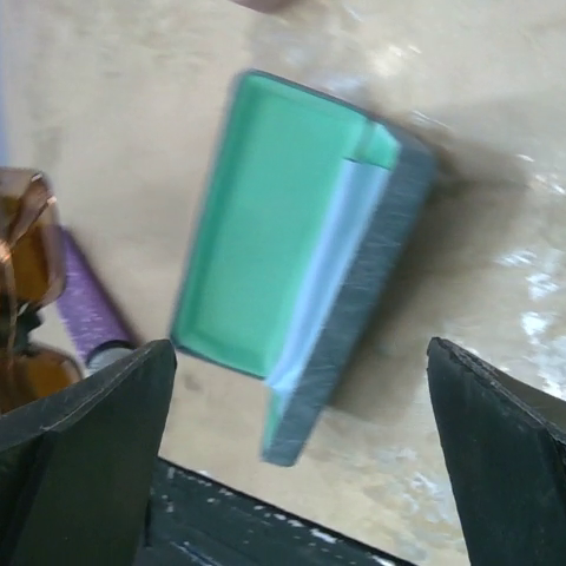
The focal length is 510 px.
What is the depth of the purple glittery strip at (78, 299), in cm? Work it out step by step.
Physical span ≈ 4.2 cm
Edges: (59, 311), (101, 286)
Span in the image = √((101 - 59)² + (311 - 286)²) = 49 px
Depth = focal length × physical span / span in the image = 510 × 4.2 / 49 = 43.7 cm
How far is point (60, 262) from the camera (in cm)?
21.3
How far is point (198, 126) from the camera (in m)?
0.352
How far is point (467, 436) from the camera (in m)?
0.112
